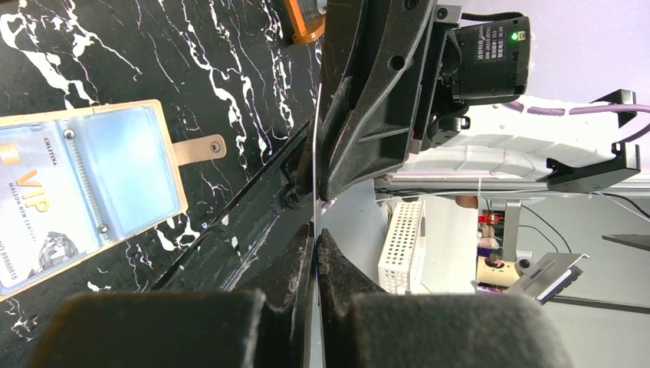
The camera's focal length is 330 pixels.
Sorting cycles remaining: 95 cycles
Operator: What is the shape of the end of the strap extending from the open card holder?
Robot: The end of the strap is rounded.
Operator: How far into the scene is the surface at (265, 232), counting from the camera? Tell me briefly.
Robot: Approximately 43.6cm.
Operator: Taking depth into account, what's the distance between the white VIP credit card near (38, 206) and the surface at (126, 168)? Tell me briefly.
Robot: Just about 6.4cm.
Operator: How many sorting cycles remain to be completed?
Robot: 95 cycles
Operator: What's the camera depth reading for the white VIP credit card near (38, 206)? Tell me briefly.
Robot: Its depth is about 20.8cm.
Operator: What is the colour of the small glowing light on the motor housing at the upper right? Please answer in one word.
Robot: Green
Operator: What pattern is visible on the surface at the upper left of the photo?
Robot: The surface has a marble-like pattern of irregular, branching veins.
